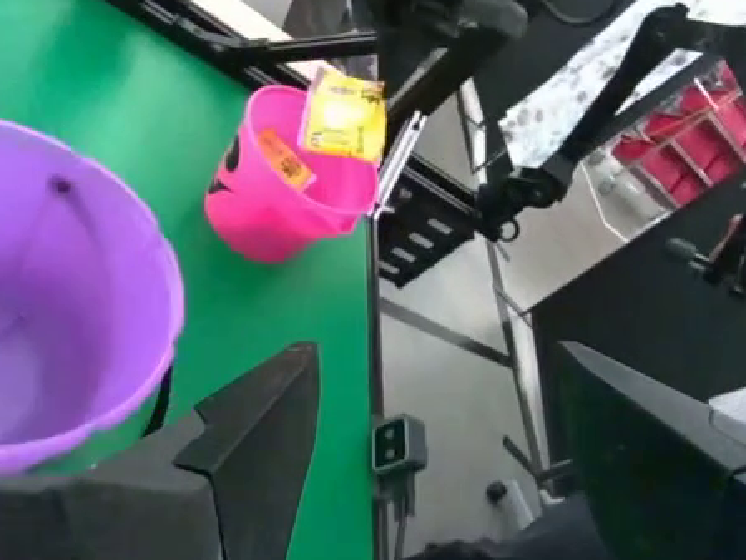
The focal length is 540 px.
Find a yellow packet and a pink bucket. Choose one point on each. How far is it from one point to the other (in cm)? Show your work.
Yellow packet: pixel (344, 123), depth ≈ 45.0 cm
Pink bucket: pixel (269, 218), depth ≈ 47.5 cm
Offset across the image ≈ 10.3 cm
Depth offset = 47.5 − 45.0 = 2.5 cm
Distance = √(offset across the image² + depth offset²) = √(10.3² + 2.5²) = 10.6 cm
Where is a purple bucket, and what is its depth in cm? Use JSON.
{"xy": [22, 288], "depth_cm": 35.2}
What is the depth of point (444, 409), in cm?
195.0
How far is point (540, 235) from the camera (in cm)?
344.6
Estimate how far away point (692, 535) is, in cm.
6.6
